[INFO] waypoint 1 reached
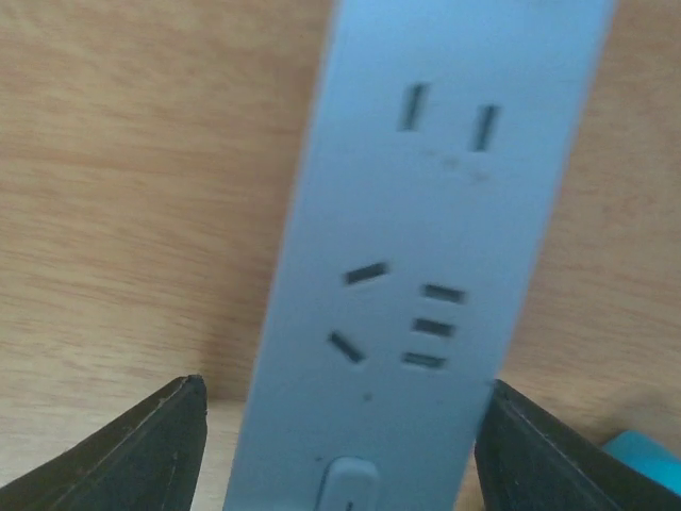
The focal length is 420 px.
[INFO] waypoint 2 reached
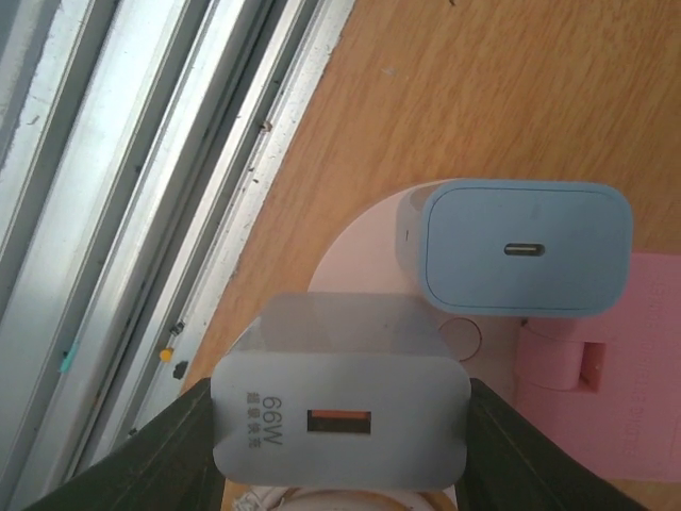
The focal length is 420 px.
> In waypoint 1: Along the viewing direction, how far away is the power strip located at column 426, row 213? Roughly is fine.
About 69mm
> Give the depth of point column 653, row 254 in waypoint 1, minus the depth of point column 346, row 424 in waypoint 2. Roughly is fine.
28mm
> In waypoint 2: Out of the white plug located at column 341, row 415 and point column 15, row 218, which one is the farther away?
Point column 15, row 218
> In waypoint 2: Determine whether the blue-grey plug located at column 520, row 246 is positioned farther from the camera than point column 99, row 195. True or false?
False
